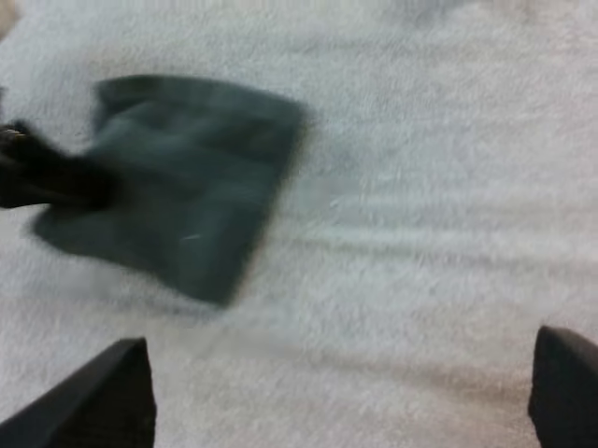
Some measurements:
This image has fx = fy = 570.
depth from camera for the folded towel @ (188, 178)
[cm] Use a full sentence.
=> The folded towel @ (188, 178) has a depth from the camera of 42.6 cm.
depth from camera for the point at (503, 27)
[cm] Use a full sentence.
=> The point at (503, 27) has a depth from the camera of 37.3 cm.
depth from camera for the point at (299, 343)
[cm] Use a full sentence.
=> The point at (299, 343) has a depth from the camera of 36.2 cm.
depth from camera for the point at (234, 77)
[cm] Use a full sentence.
=> The point at (234, 77) has a depth from the camera of 43.9 cm.
